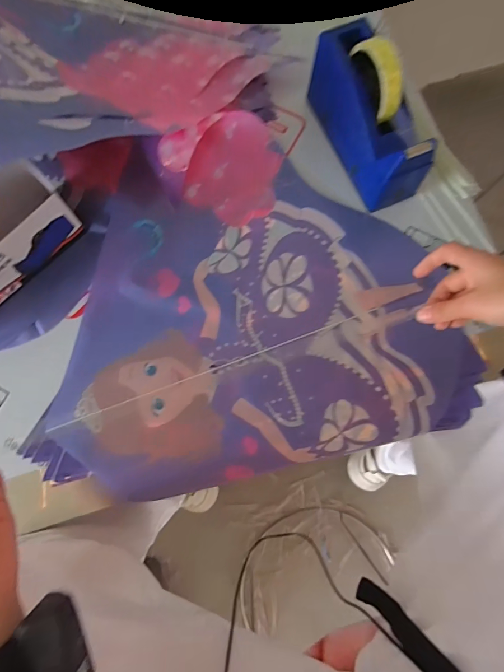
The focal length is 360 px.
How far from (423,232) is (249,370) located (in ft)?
0.982

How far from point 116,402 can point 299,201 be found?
35.3 centimetres

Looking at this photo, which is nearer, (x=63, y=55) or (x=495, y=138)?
(x=63, y=55)

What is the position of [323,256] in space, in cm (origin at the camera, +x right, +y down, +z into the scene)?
(9.5, -10.4, 47.5)

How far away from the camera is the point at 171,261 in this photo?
473 millimetres

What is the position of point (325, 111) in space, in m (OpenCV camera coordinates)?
(0.100, -0.305, 0.491)

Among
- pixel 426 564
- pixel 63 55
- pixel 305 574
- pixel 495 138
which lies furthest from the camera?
pixel 495 138

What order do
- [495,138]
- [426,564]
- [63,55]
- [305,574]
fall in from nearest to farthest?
1. [426,564]
2. [63,55]
3. [305,574]
4. [495,138]

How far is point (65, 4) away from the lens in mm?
517

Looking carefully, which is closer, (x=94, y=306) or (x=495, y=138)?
(x=94, y=306)

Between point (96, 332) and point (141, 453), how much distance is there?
0.158 metres

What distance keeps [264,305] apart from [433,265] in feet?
0.645

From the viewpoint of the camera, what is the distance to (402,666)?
349 millimetres

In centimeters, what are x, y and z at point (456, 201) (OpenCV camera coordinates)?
(27.9, -18.3, 49.2)

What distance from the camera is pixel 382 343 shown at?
0.447 m

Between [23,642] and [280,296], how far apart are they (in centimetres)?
38.9

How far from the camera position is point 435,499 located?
46.3cm

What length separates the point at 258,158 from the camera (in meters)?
0.504

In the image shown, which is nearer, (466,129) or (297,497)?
(297,497)

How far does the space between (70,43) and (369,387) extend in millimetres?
596

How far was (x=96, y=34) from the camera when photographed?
502mm

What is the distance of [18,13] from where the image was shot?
1.562 ft

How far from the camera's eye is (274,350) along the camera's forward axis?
1.457 feet
